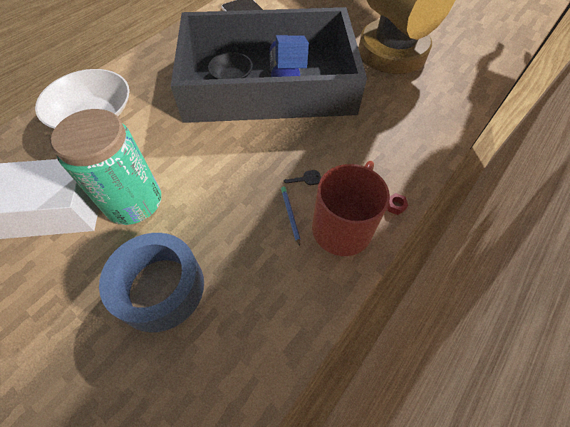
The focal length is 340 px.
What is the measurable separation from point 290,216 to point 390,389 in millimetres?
326

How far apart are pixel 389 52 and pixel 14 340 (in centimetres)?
71.1

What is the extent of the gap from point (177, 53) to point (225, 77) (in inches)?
3.89

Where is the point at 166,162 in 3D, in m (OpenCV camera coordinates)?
(-0.186, -0.080, 0.538)

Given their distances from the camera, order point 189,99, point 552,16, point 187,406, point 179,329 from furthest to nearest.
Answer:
1. point 552,16
2. point 189,99
3. point 179,329
4. point 187,406

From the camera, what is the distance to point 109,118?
0.39 metres

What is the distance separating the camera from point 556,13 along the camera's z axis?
0.76 meters

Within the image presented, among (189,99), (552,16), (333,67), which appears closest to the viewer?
(189,99)

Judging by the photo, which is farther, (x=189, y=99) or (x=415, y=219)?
(x=189, y=99)

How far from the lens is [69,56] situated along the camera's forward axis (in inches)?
77.16

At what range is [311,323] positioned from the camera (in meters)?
0.41

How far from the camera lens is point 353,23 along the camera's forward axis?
2.418 feet

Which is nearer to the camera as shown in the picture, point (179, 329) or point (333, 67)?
point (179, 329)

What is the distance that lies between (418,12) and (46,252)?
2.159 ft

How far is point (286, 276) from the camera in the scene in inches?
17.44

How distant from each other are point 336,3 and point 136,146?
61.3 cm

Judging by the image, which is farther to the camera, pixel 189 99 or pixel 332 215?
pixel 189 99

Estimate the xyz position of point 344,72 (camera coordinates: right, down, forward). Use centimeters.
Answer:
(10.8, -25.7, 62.4)

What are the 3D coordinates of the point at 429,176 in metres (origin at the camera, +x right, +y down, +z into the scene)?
(0.223, -0.058, 0.528)

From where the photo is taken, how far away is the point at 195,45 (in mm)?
662

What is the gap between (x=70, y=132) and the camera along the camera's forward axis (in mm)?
376

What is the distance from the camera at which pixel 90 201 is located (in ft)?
1.55

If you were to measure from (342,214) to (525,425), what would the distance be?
320 mm
